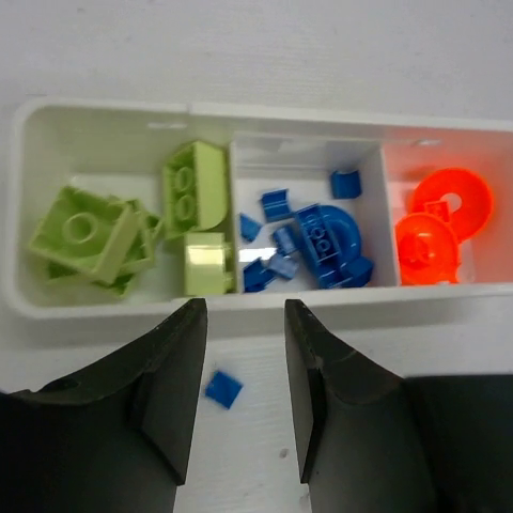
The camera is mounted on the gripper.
In photo terms, if a rope tied to the white tray seen at x=107, y=146 is pulled rightwards, does the white tray seen at x=107, y=146 move toward the centre or away from the centre?
toward the centre

If the arm reached for the image centre instead of the white tray seen at x=107, y=146, which way would it be off from the white tray seen at x=107, y=146, right or left?
right

